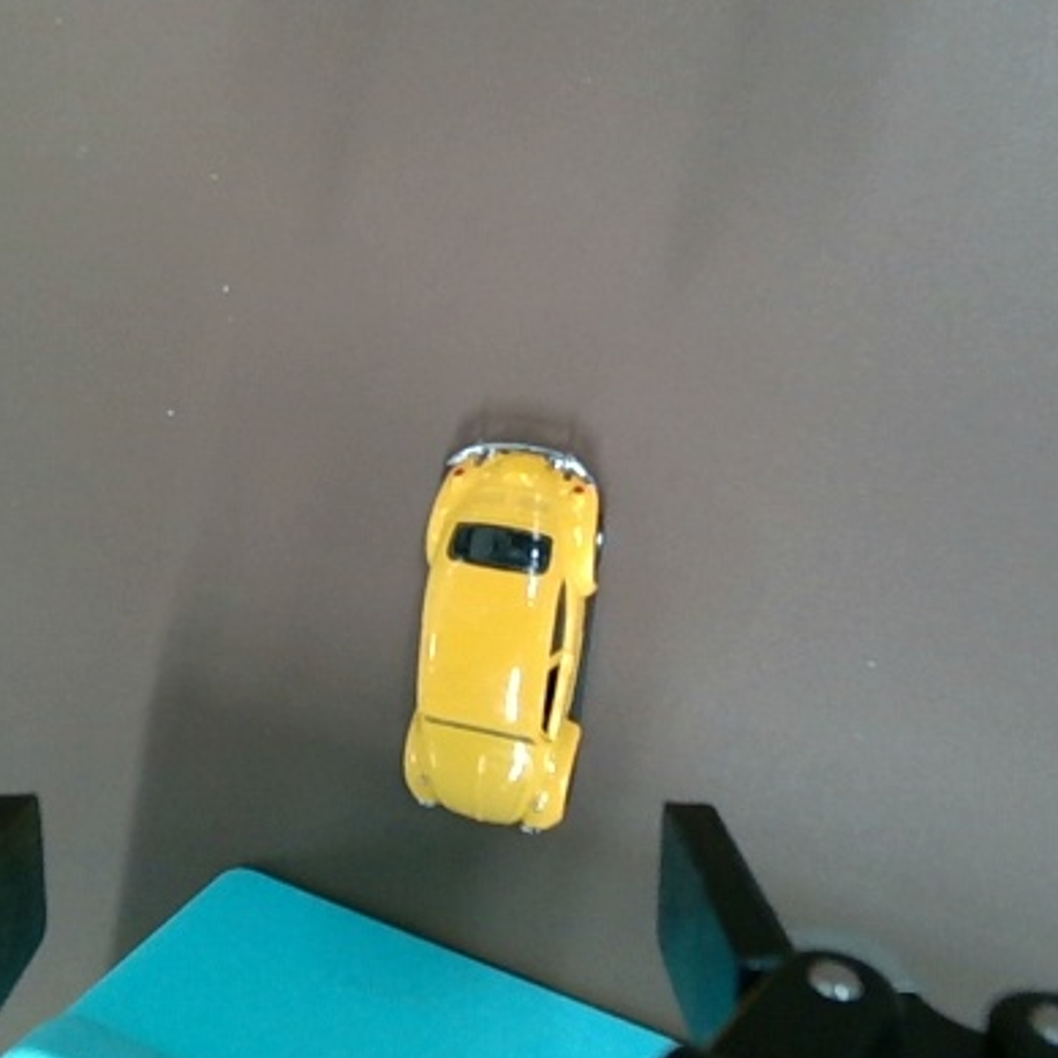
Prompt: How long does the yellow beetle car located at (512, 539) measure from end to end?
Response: 104 mm

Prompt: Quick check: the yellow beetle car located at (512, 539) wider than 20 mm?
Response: yes

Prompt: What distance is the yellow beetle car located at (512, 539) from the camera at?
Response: 269 mm

